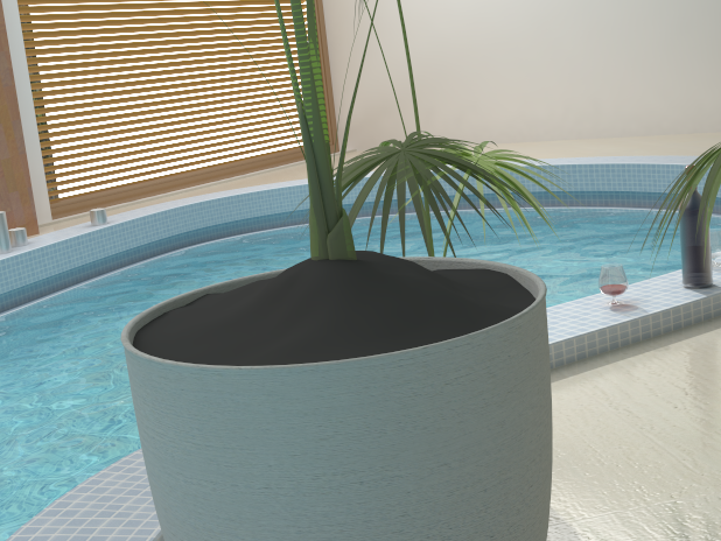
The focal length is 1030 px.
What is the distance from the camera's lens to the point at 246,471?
1.37 meters

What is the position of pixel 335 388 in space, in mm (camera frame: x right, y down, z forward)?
(-32, 150, 1318)

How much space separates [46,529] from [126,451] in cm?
141

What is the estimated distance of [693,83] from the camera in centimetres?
937

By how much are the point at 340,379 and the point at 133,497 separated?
126 centimetres

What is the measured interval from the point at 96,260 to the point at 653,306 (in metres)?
4.58

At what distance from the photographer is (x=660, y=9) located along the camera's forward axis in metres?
9.37

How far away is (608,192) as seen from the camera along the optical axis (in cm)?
762

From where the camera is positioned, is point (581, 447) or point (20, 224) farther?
point (20, 224)

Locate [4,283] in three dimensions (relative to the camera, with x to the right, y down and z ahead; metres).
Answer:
(-2.14, 0.08, 6.19)

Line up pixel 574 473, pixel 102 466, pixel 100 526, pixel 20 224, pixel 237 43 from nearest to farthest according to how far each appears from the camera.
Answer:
pixel 100 526 → pixel 574 473 → pixel 102 466 → pixel 20 224 → pixel 237 43

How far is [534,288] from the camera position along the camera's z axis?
5.37ft

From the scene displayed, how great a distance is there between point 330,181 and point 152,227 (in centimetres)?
610

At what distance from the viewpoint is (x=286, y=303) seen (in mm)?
1555

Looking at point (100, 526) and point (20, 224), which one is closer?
point (100, 526)

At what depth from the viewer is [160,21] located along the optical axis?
31.9 ft

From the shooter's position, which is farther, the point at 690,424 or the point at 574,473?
the point at 690,424

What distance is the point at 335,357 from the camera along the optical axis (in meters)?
1.37

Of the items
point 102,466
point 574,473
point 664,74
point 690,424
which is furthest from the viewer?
point 664,74

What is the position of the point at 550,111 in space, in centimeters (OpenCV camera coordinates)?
(187, -157, 1020)

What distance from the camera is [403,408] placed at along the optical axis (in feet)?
4.39

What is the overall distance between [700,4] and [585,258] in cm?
429

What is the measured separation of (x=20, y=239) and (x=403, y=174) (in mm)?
5000
